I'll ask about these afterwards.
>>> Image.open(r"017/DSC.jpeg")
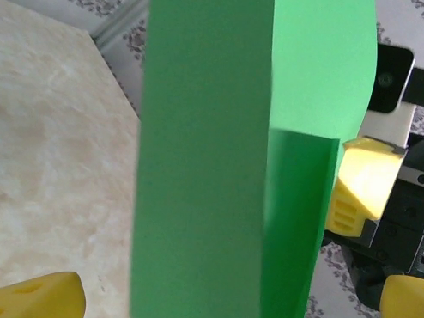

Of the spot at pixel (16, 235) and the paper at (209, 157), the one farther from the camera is the spot at pixel (16, 235).
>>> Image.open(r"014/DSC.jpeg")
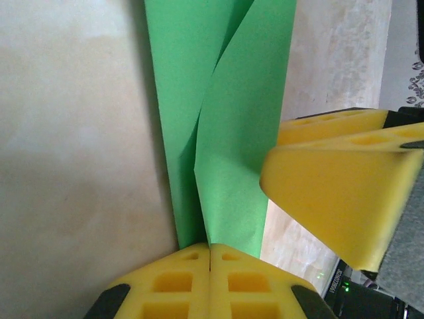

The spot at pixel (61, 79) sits 5 centimeters from the camera.
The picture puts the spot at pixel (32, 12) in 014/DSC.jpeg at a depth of 5 centimeters.
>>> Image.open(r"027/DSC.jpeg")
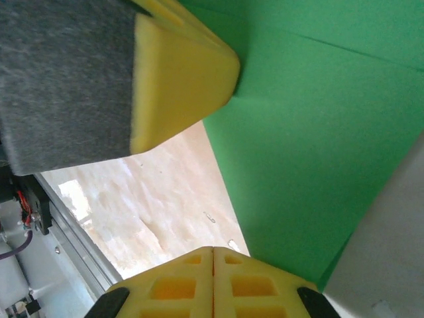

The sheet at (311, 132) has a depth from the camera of 7 centimeters.
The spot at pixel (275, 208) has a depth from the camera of 9 centimeters.
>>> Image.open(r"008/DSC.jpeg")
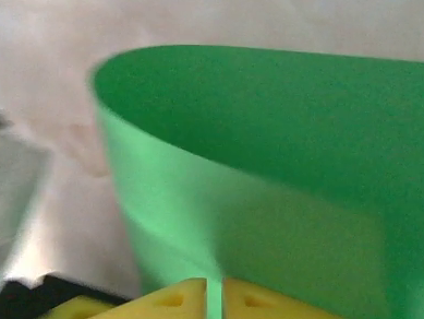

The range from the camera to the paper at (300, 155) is 10 centimeters.
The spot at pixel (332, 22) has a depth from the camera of 10 centimeters.
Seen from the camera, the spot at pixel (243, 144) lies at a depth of 11 centimeters.
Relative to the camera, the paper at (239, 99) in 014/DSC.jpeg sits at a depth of 8 centimeters.
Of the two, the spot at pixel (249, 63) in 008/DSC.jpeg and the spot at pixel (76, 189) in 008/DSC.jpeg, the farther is the spot at pixel (76, 189) in 008/DSC.jpeg.
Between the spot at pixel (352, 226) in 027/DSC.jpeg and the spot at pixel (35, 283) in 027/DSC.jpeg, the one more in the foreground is the spot at pixel (352, 226) in 027/DSC.jpeg.
